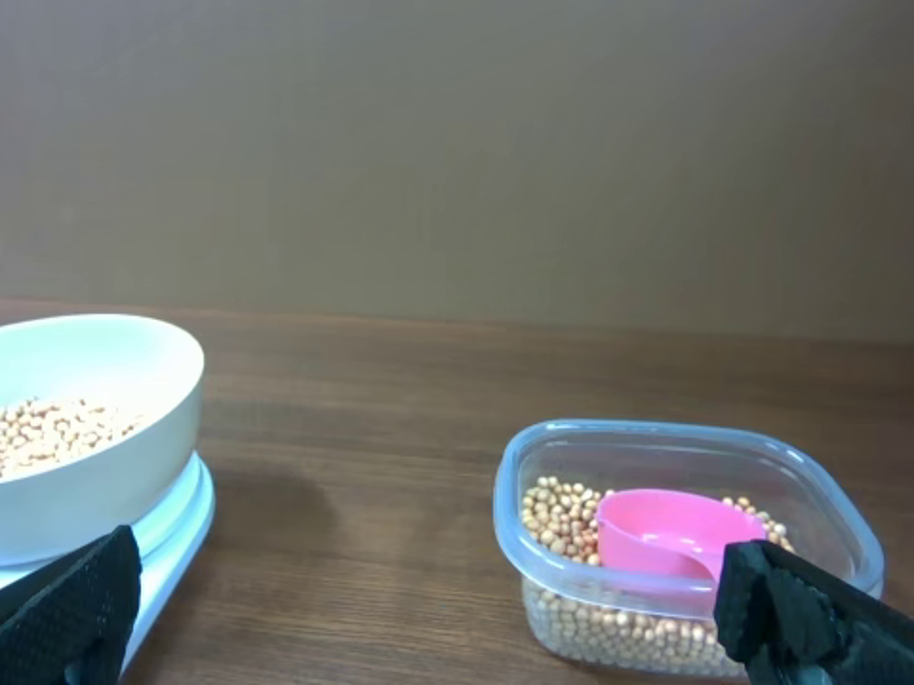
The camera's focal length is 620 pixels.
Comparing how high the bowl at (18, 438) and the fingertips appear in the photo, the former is higher.
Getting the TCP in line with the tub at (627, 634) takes 7.9cm to the right and 14.9cm down.
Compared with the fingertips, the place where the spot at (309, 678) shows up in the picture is lower.
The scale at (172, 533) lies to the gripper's left.
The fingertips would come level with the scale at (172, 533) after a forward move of 17.7cm.
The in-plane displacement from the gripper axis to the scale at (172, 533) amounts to 14.0cm to the left and 15.3cm down.
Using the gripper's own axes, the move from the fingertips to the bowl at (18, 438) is 23.7cm to the left, 12.1cm down and 21.5cm forward.
